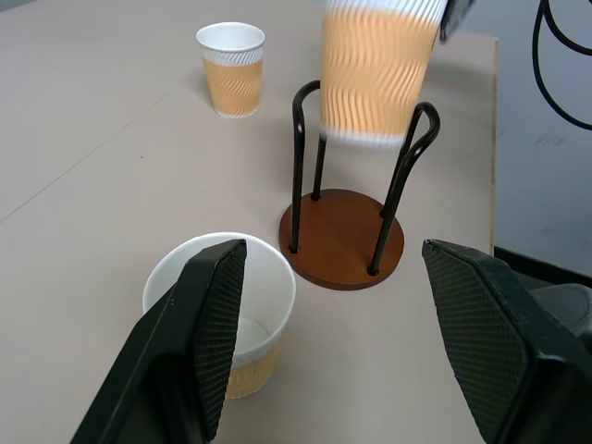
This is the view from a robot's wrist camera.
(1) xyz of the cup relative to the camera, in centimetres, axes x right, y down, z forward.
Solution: -8.8, -20.3, 39.4
